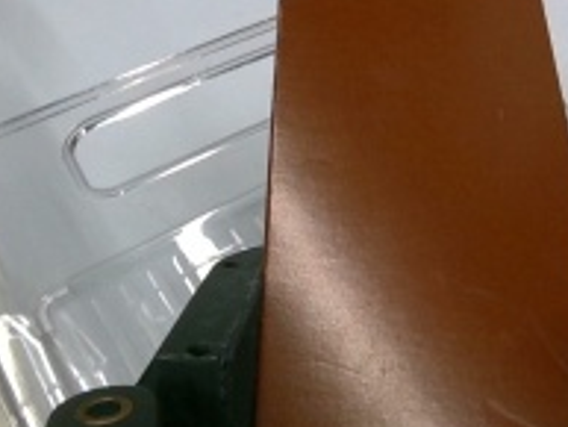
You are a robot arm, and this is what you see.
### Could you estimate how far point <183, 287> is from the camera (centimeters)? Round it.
23 centimeters

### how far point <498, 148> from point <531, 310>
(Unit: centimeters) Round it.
3 centimeters

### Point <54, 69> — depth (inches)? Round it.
11 inches

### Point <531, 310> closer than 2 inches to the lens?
nope

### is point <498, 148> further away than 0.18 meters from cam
nope

